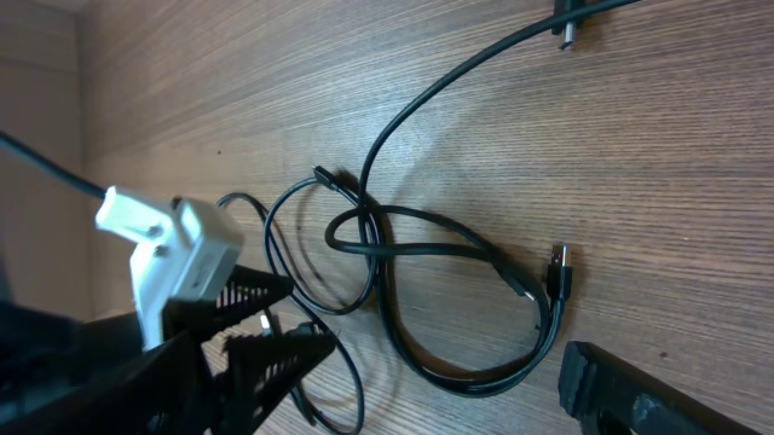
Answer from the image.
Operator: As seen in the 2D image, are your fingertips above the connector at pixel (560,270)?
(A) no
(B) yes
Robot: A
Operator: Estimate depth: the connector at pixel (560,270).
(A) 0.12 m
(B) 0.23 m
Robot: B
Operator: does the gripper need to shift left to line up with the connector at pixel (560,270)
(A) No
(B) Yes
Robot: A
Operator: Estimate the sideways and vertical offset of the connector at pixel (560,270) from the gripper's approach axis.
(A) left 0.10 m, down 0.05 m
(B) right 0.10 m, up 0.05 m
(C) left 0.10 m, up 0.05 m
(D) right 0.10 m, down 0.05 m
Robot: D
